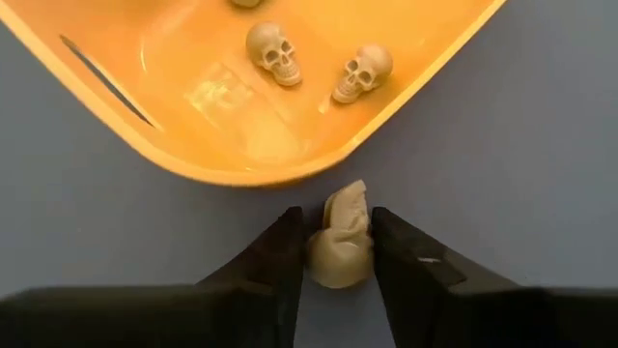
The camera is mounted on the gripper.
Operator: Would the tool's pointing direction hit within 4 cm of the orange tray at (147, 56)? Answer in JSON.
Robot: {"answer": false}
Operator: Current distance from fingertips to the cream-white skull at (268, 46) in centimeters? Answer in JSON.
Robot: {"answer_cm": 6.7}
Operator: how far forward must the claw go to be level with the orange tray
I need it in centimeters. Answer in JSON.
Robot: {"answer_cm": 2.4}
